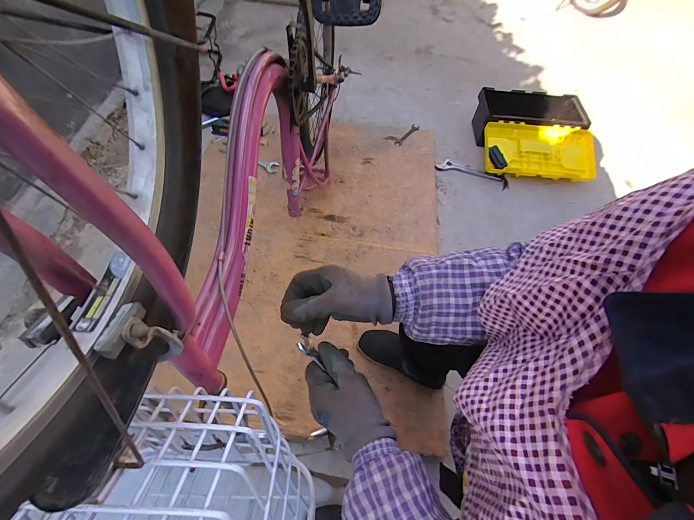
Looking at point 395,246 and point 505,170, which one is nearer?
point 395,246

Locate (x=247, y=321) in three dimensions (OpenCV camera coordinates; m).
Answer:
(-0.300, 0.184, 0.893)

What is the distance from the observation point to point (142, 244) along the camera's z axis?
19.4 centimetres

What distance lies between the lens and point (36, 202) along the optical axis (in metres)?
1.01

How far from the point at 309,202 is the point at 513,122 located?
942 millimetres

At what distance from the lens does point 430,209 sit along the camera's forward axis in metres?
1.16

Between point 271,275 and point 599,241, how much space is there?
868 millimetres

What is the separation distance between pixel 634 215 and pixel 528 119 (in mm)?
1324

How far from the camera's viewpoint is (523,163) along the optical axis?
1.25 m

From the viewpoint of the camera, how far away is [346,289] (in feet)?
1.19

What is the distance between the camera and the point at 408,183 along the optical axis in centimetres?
120.1

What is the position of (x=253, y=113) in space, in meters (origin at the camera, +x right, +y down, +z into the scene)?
(-0.138, -0.217, 0.438)

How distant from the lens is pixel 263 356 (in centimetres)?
84.6

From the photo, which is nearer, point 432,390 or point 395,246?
point 432,390

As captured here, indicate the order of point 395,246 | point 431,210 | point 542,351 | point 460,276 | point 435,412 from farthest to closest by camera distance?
point 431,210 > point 395,246 > point 435,412 > point 460,276 > point 542,351

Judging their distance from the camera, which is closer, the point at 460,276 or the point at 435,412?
the point at 460,276

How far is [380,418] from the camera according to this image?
1.127 feet

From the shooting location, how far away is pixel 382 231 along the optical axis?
3.579ft

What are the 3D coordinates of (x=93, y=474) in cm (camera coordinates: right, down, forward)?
(-17.7, 15.0, 20.7)

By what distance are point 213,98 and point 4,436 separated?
1635 millimetres

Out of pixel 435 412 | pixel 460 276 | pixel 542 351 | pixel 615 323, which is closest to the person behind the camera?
pixel 615 323

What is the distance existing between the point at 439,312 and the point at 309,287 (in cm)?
16.6

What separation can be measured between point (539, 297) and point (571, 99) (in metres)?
1.61
